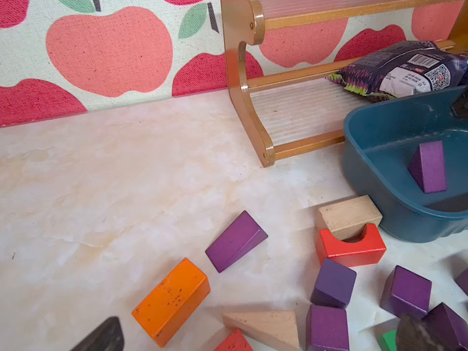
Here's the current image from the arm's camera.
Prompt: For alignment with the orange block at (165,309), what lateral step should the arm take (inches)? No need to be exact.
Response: 3 in left.

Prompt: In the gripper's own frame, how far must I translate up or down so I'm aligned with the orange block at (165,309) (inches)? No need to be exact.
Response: 4 in down.

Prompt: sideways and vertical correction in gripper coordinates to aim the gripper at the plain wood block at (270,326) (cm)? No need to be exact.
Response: 1 cm right, then 11 cm down.

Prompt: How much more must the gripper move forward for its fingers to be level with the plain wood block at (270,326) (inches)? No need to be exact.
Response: About 3 in.

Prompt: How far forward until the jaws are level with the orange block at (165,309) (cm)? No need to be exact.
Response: About 9 cm.

